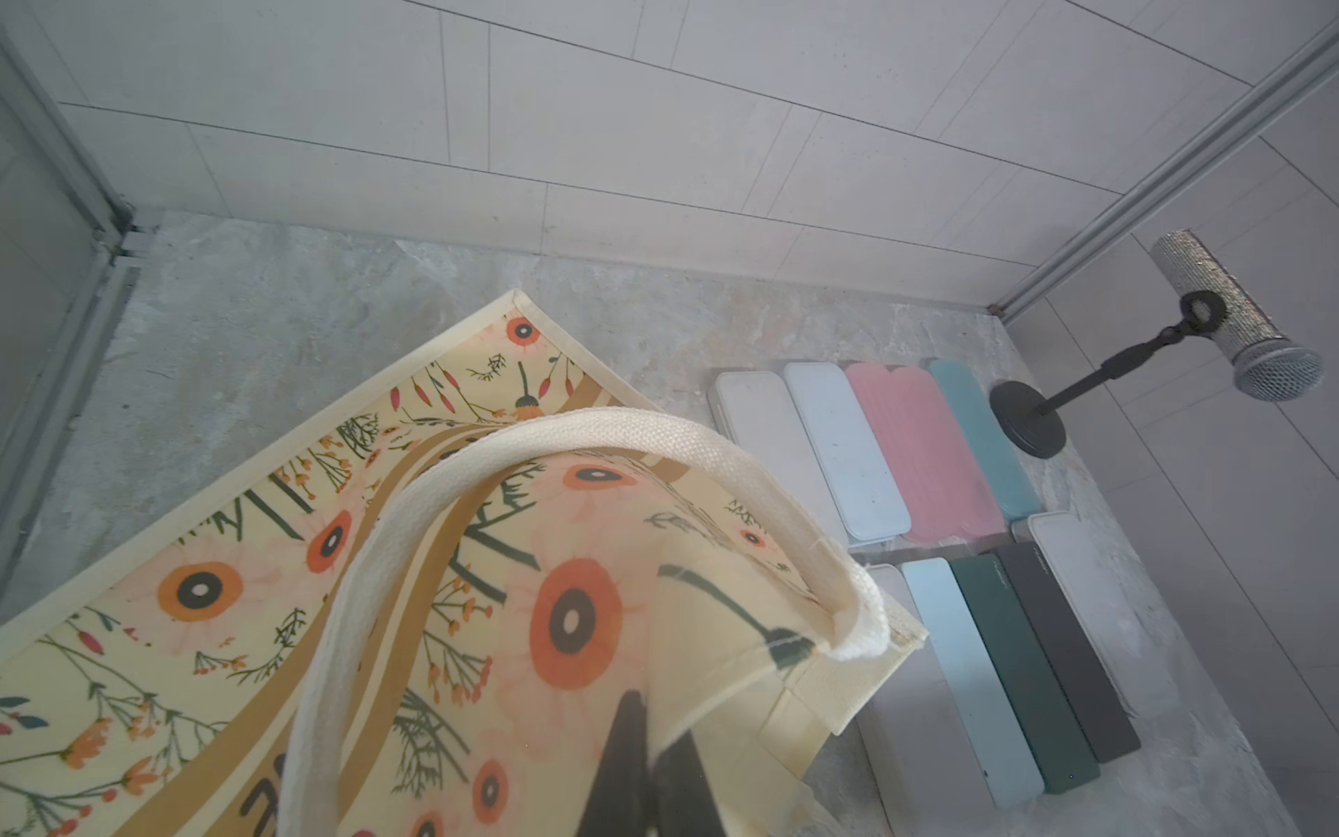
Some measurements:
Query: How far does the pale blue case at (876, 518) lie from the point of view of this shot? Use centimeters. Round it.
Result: Estimated at 48 centimeters.
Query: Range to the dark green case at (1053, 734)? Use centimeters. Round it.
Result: It's roughly 44 centimeters from the lens.
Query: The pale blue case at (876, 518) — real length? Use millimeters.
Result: I make the pale blue case at (876, 518) about 201 millimeters.
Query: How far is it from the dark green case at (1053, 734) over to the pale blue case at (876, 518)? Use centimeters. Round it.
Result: Straight line: 24 centimeters.
